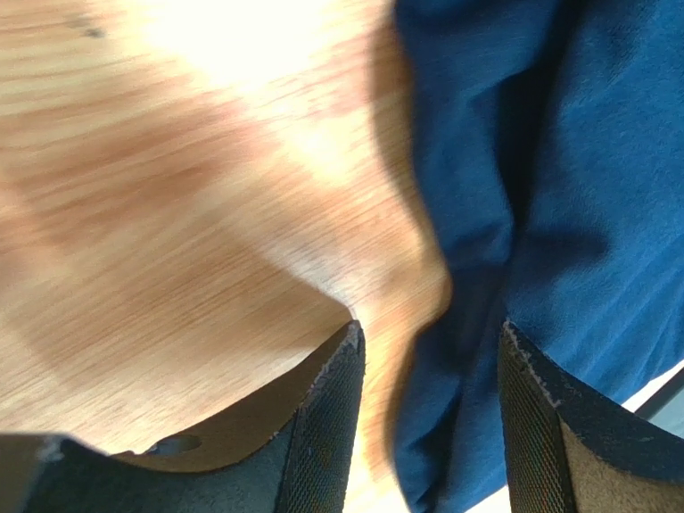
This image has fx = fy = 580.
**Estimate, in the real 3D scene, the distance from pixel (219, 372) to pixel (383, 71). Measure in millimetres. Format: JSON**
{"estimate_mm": 75}

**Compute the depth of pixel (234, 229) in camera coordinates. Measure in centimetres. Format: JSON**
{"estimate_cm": 11.8}

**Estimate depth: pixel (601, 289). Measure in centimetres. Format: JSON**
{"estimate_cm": 14.8}

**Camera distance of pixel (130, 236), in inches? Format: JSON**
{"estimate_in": 4.3}

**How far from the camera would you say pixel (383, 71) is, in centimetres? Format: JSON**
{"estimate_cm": 11.7}

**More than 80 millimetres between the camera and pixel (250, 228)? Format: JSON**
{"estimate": true}

